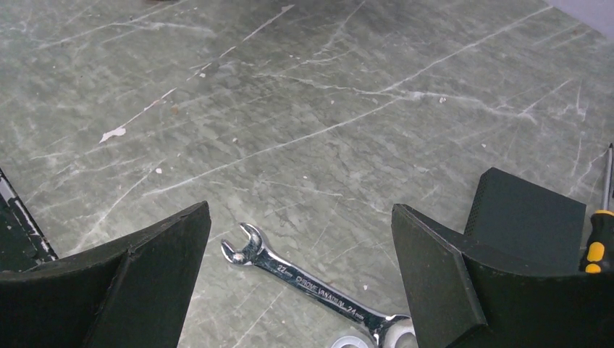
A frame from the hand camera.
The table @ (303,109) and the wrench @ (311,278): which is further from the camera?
Seen from the camera, of the table @ (303,109) and the wrench @ (311,278) the further one is the table.
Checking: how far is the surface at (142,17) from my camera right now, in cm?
Looking through the camera, the surface at (142,17) is about 46.1 centimetres away.
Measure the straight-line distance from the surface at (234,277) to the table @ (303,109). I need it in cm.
From the surface at (234,277) to the table @ (303,109) it is 21.4 centimetres.
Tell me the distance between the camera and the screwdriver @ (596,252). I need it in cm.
The camera is separated from the screwdriver @ (596,252) by 30.7 centimetres.
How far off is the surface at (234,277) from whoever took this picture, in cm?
Seen from the camera, the surface at (234,277) lies at a depth of 32.1 centimetres.
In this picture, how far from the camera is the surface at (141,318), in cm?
From the viewpoint of this photo, the surface at (141,318) is 9.1 centimetres away.
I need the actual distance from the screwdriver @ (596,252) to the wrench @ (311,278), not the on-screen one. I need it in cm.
The Euclidean distance from the screwdriver @ (596,252) to the wrench @ (311,278) measures 28.3 centimetres.
